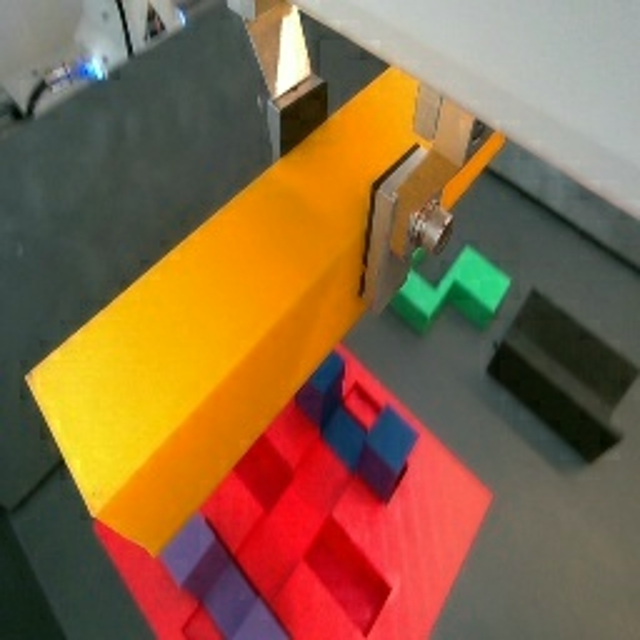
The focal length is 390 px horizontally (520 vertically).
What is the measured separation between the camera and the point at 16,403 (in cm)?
35.1

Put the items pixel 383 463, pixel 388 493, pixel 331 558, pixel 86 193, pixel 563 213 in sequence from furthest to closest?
pixel 563 213, pixel 86 193, pixel 331 558, pixel 388 493, pixel 383 463

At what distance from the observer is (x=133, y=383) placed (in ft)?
0.348

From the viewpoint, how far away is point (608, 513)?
0.371 metres

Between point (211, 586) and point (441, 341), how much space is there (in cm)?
30.6

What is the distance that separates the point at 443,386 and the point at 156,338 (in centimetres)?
37.0

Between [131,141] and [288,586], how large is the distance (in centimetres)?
35.2

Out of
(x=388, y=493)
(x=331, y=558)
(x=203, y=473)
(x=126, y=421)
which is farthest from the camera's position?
(x=331, y=558)

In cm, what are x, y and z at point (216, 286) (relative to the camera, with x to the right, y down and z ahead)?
(-3.0, -0.8, 12.1)

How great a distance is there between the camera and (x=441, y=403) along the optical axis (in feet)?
1.371

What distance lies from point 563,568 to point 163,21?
0.664 meters

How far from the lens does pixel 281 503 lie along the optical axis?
32.8cm

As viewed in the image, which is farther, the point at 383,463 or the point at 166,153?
the point at 166,153

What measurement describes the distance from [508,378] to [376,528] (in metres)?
0.206

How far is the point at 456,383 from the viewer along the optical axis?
42.9cm

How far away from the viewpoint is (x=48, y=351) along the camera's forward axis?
0.364 m

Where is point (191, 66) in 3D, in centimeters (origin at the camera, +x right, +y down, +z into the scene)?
(-13.5, -21.4, 43.2)

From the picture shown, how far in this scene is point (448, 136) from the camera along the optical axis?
0.111 m

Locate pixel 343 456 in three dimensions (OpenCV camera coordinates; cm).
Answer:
(2.8, 8.8, 34.5)

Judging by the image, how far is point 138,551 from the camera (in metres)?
0.300

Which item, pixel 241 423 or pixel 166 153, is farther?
pixel 166 153

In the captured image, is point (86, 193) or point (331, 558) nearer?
point (331, 558)

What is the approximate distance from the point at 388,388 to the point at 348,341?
0.061m
